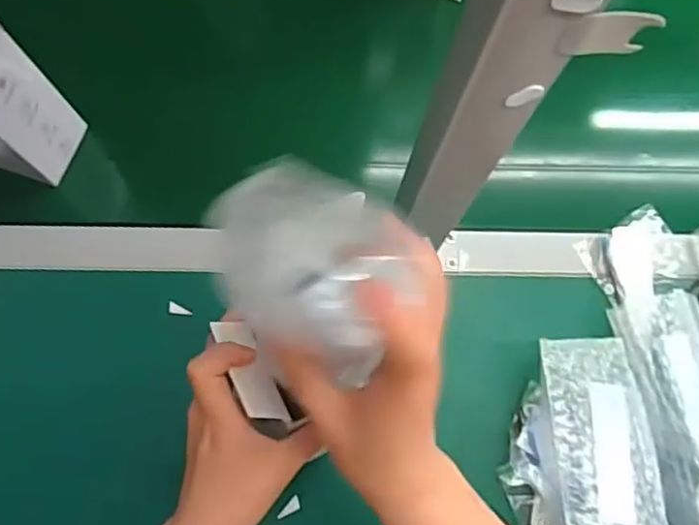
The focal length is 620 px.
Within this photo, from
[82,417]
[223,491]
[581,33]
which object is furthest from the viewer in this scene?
[82,417]

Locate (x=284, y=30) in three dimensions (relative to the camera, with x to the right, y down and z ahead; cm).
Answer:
(-8.5, -30.3, 77.9)

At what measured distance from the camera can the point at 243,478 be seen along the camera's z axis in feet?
1.164

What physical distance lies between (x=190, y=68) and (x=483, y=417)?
20.29 inches

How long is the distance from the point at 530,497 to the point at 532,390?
0.083 meters

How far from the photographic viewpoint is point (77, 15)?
61.2cm

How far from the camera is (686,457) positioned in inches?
19.56

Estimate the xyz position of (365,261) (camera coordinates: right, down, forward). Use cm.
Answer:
(0.7, -0.1, 26.4)

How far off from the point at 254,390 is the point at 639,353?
0.333m

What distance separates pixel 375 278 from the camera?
261mm

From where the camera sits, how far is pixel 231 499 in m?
0.354

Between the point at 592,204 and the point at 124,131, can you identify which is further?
the point at 124,131

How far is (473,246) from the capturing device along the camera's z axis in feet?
1.936

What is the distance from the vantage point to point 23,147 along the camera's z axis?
0.508m

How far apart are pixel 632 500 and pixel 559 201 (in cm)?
27.1

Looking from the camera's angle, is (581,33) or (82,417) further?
(82,417)

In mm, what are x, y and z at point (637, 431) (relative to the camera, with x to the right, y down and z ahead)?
(221, 128, 507)

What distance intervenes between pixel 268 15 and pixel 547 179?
1.324 feet

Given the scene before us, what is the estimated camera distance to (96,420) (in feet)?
2.130

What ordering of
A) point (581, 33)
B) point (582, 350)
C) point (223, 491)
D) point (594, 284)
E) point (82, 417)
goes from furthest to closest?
point (82, 417) → point (594, 284) → point (582, 350) → point (223, 491) → point (581, 33)

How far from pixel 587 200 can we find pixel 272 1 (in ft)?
1.466

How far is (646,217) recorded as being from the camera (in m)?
0.589
